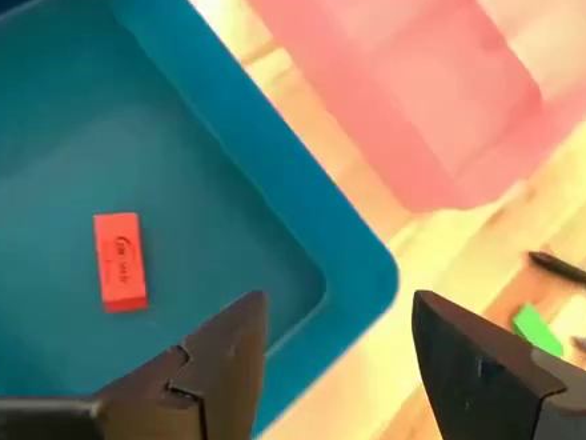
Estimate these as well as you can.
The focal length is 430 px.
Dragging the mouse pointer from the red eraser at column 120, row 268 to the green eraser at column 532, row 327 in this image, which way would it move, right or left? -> Right
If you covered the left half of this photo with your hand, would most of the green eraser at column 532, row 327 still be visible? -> Yes
